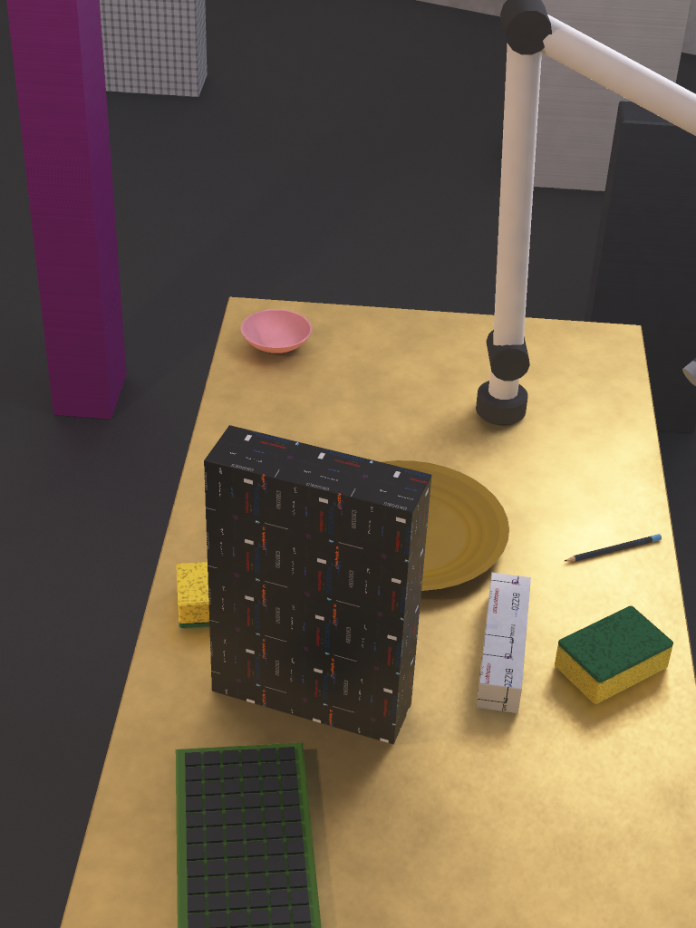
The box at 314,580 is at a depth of 1.4 m.
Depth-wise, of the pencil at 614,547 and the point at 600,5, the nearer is the pencil at 614,547.
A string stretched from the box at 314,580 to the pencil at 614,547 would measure 0.5 m.
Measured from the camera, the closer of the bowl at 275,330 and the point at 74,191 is the bowl at 275,330.
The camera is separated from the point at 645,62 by 3.9 m.
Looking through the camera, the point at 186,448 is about 3.1 m away.
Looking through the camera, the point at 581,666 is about 1.6 m away.
